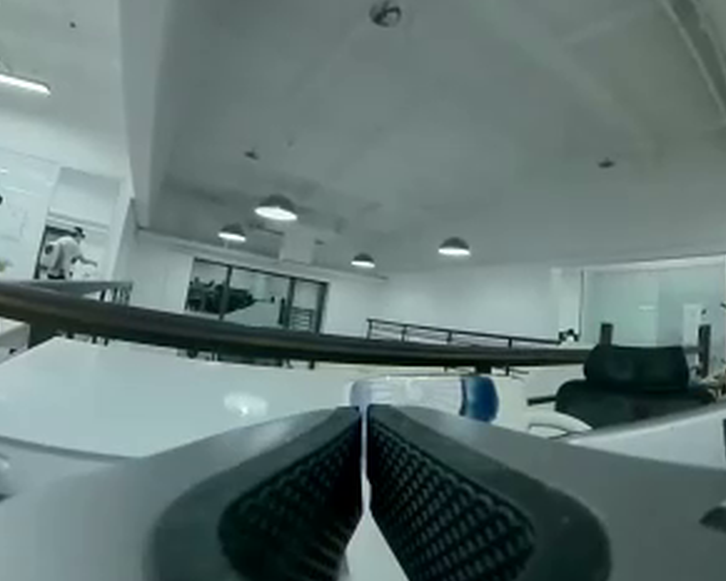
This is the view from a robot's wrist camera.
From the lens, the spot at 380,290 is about 627.5 cm away.
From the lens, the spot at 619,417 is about 109.4 cm away.
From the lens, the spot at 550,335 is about 601.8 cm away.
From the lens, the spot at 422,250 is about 621.9 cm away.
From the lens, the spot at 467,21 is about 252.2 cm away.
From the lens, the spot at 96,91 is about 372.4 cm away.
